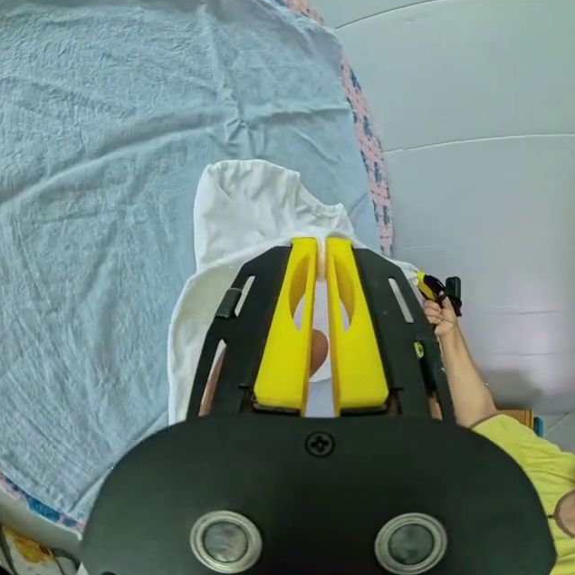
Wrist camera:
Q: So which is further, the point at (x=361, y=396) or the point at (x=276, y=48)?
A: The point at (x=276, y=48)
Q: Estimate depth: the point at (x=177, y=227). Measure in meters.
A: Around 0.349 m
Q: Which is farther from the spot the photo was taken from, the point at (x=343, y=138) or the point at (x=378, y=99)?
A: The point at (x=378, y=99)
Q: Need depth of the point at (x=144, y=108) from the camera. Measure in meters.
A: Around 0.270 m
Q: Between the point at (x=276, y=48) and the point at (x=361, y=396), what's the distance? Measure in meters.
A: Around 0.730 m
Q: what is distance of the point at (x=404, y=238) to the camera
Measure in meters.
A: Around 1.496 m
